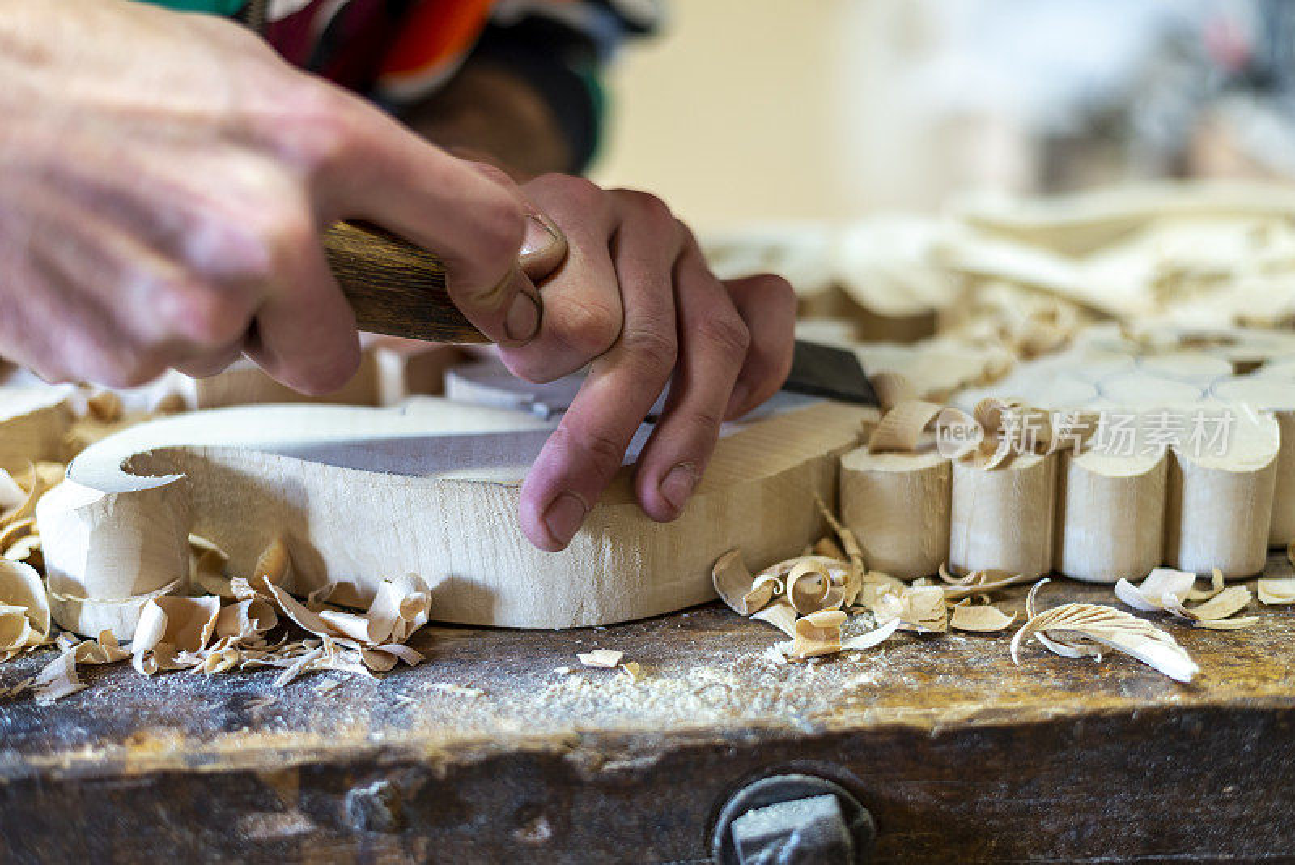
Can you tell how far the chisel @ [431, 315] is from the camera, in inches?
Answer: 18.5
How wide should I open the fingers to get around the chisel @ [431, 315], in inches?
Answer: 0.9
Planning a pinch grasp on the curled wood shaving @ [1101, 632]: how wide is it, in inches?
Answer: 0.6
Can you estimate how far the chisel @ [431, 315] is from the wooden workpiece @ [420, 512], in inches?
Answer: 2.5
